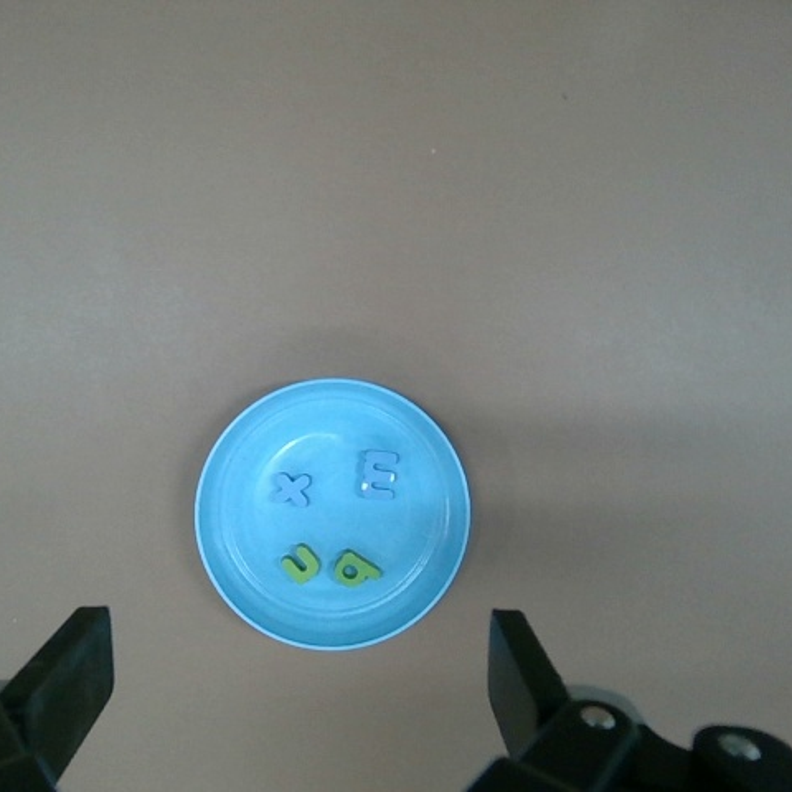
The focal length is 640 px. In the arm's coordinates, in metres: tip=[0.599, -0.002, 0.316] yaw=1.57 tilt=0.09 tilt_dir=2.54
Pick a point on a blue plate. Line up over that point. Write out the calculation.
Blue plate: at (332, 499)
Spot straight below the gripper: (305, 482)
Offset right in the picture ≈ 0.020 m
Offset up in the picture ≈ -0.014 m
Picture right, in the arm's axes = (cos(yaw), sin(yaw)) = (cos(1.57), sin(1.57)) = (0.001, 1.000)
Picture up, in the arm's axes = (-sin(yaw), cos(yaw)) = (-1.000, 0.001)
Move = offset right * picture right + offset up * picture up = 0.020 * (0.001, 1.000) + (-0.014) * (-1.000, 0.001) = (0.014, 0.020) m
Target = tip + move = (0.599, -0.002) + (0.014, 0.020) = (0.613, 0.018) m
Length of the move = sqrt(0.014^2 + 0.020^2) = 0.024 m
Lined up already (within 0.02 m)? 0.024 >= 0.02, so no
